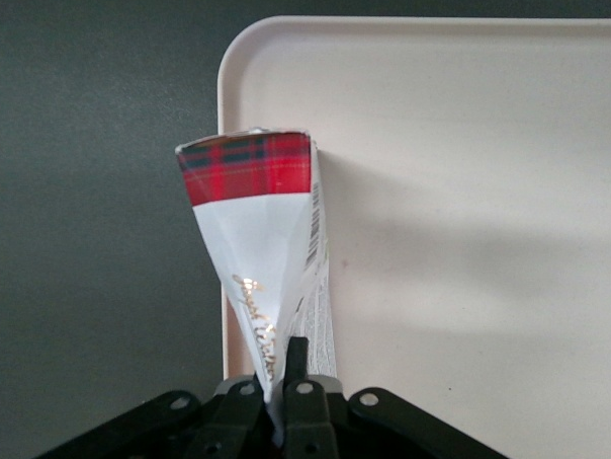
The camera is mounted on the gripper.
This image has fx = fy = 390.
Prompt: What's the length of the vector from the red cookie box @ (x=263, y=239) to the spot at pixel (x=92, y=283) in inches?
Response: That's roughly 6.5 inches.

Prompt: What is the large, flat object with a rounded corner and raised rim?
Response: A tray

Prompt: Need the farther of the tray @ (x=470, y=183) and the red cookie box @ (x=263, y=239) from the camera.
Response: Probably the tray.

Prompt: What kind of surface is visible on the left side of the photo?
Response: A plain dark grey surface

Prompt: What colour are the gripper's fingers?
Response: Black

